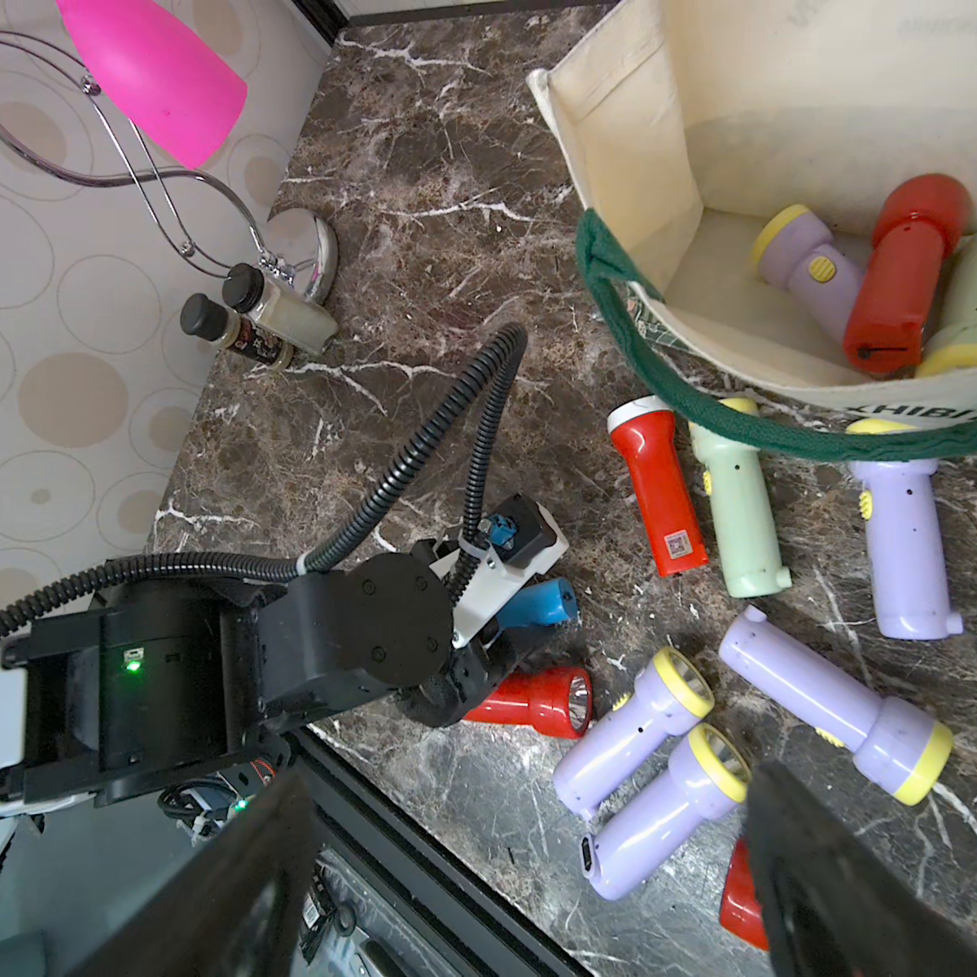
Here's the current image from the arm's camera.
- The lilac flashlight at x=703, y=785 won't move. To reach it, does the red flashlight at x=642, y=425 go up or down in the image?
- down
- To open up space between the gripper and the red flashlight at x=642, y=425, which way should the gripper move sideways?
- left
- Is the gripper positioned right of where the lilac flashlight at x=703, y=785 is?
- no
